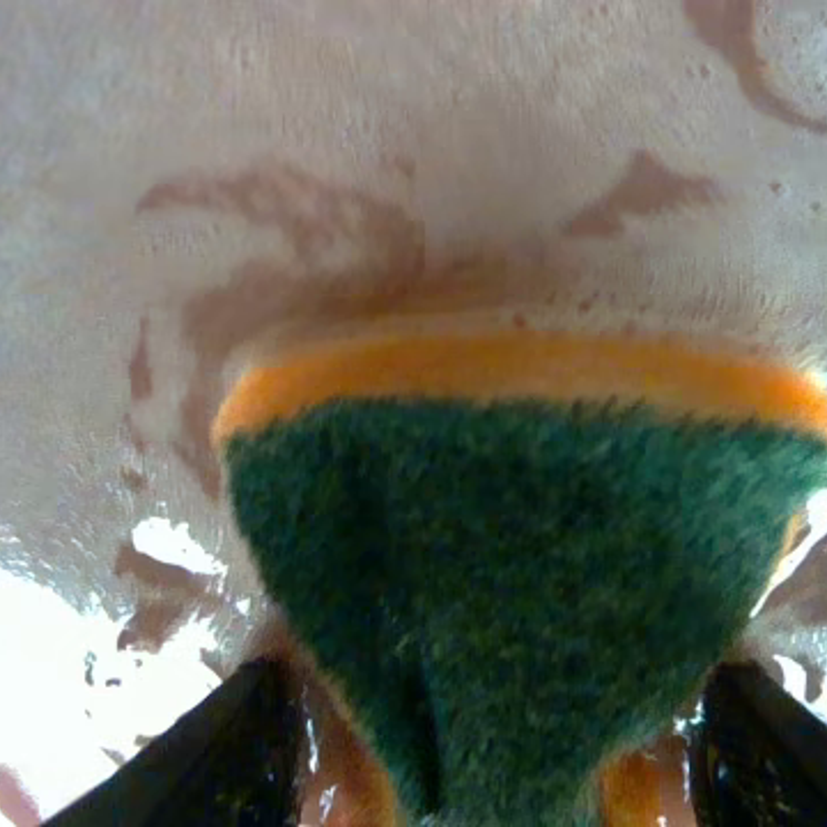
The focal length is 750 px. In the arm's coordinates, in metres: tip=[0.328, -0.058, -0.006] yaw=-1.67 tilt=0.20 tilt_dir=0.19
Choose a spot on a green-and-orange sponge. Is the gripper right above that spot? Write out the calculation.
Green-and-orange sponge: pixel (522, 529)
Going straight down, the gripper lands at: (494, 678)
Error right in the picture ≈ 0.004 m
Error up in the picture ≈ 0.029 m
Picture right, in the arm's axes = (cos(yaw), sin(yaw)) = (cos(-1.67), sin(-1.67)) = (-0.099, -0.995)
Picture up, in the arm's axes = (-sin(yaw), cos(yaw)) = (0.995, -0.099)
Move = error right × picture right + error up × picture up = 0.004 × (-0.099, -0.995) + 0.029 × (0.995, -0.099) = (0.028, -0.007) m
New position = tip + move = (0.328, -0.058) + (0.028, -0.007) = (0.356, -0.065) m
Distance to move = √(0.028² + (-0.007)²) = 0.029 m
Lined up (within 0.02 m)? 0.029 ≥ 0.02, so no
